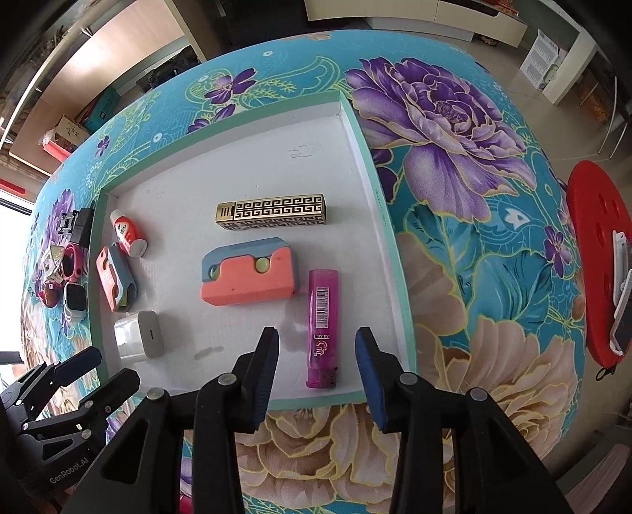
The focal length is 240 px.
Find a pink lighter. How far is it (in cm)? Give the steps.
Pixel: (323, 280)
Opposite edges: (321, 388), (323, 269)
Size in pixels = √((323 − 321)² + (388 − 269)²) = 119 px
Physical size ≈ 8.0 cm
Depth = focal length × physical size ÷ size in pixels = 240 × 8.0 ÷ 119 = 16.1 cm
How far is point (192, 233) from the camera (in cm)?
19.1
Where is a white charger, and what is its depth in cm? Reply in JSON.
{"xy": [137, 332], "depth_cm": 15.6}
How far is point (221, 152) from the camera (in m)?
0.20
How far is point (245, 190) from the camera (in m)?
0.19
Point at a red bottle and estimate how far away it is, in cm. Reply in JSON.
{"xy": [132, 243], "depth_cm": 17.9}
